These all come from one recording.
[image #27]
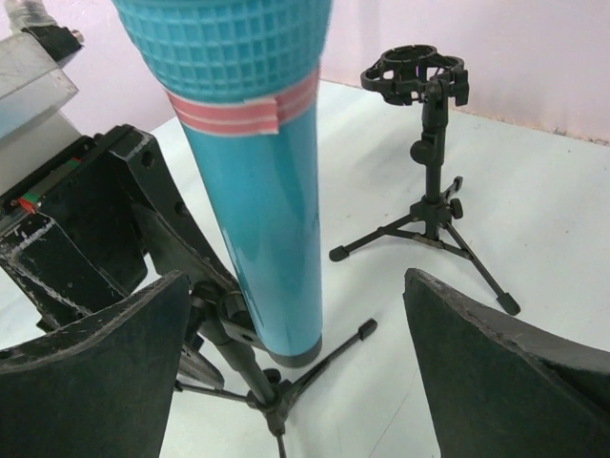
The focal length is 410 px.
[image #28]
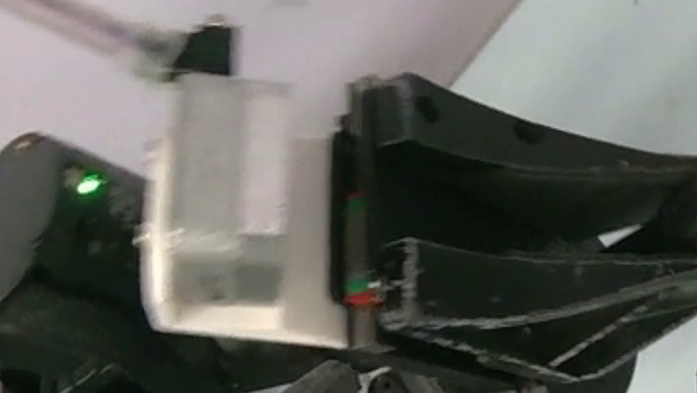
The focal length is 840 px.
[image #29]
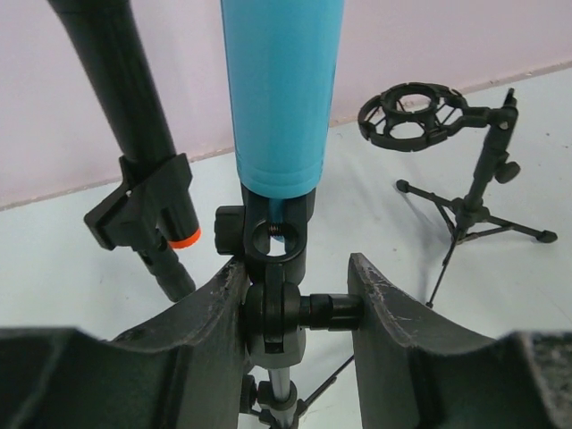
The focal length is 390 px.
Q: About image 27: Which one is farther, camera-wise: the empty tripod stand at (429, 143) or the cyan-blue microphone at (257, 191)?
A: The empty tripod stand.
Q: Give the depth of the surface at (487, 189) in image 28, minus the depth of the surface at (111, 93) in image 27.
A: -53.1 cm.
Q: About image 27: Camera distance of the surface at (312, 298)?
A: Approximately 16.4 cm.
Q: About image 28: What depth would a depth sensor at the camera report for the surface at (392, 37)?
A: Approximately 69.4 cm.
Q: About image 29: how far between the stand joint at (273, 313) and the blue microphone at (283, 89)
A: Approximately 6.6 cm.
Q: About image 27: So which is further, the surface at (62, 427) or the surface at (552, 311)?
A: The surface at (552, 311).
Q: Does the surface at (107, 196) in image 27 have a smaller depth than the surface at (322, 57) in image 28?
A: Yes.
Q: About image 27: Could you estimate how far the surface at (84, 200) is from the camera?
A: Approximately 18.3 cm.
